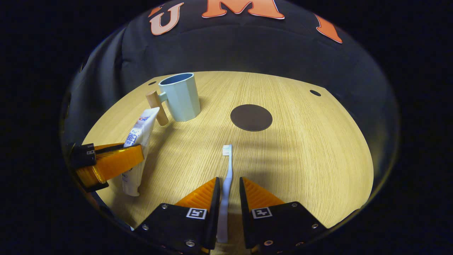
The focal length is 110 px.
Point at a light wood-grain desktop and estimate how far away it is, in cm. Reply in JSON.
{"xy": [300, 152], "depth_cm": 16.1}
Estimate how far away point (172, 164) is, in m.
0.153
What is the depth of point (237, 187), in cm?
12.9
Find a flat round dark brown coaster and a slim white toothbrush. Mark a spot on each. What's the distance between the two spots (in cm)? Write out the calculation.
Flat round dark brown coaster: pixel (251, 117), depth ~ 22.1 cm
Slim white toothbrush: pixel (227, 177), depth ~ 13.7 cm
Offset in the image plane ~ 10.9 cm
Depth offset = 22.1 - 13.7 = 8.4 cm
Distance = sqrt(offset in the image plane**2 + depth offset**2) = sqrt(10.9**2 + 8.4**2) = 13.8 cm
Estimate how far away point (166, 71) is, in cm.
51.5
